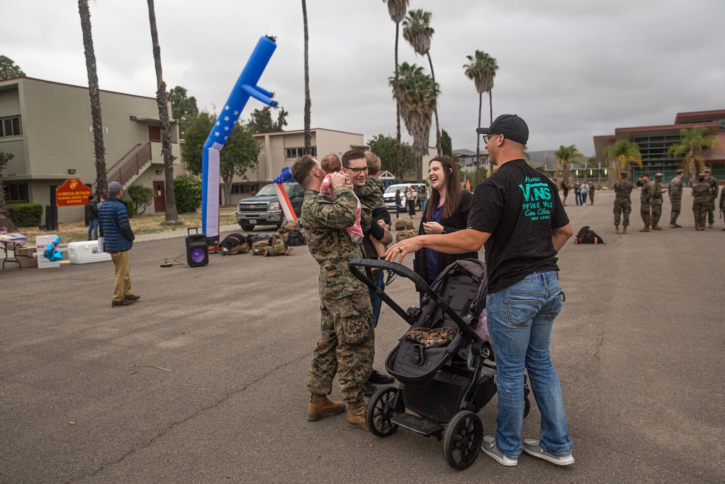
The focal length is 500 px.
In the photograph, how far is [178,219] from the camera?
82.2 feet

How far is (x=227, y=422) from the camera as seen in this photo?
3.81 m

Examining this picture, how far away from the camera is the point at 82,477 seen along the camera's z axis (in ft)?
10.2

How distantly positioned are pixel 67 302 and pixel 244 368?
16.3 feet

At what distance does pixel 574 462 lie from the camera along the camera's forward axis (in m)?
3.11

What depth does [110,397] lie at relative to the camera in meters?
4.35

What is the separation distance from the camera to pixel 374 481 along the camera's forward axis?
9.71 feet

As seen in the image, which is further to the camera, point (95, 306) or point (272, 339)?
point (95, 306)

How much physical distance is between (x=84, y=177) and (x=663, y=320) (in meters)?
30.5

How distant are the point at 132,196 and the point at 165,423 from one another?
2943 centimetres

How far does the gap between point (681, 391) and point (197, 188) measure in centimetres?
3274

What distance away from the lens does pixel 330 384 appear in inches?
148

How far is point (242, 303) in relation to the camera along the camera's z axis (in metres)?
7.78

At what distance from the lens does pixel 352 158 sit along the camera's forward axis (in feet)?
13.5

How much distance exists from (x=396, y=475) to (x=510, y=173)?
6.36ft

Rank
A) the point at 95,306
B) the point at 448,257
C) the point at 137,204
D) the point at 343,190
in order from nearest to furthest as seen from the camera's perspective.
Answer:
the point at 343,190 → the point at 448,257 → the point at 95,306 → the point at 137,204

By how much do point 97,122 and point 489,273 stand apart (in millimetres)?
23219

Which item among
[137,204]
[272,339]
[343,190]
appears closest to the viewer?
[343,190]

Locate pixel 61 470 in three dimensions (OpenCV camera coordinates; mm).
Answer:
(-1946, 1475, 3201)

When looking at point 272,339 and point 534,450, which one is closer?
point 534,450

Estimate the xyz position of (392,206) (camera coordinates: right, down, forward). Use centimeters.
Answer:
(185, -218, 3058)

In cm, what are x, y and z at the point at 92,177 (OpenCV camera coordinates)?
(-1591, -381, 2916)
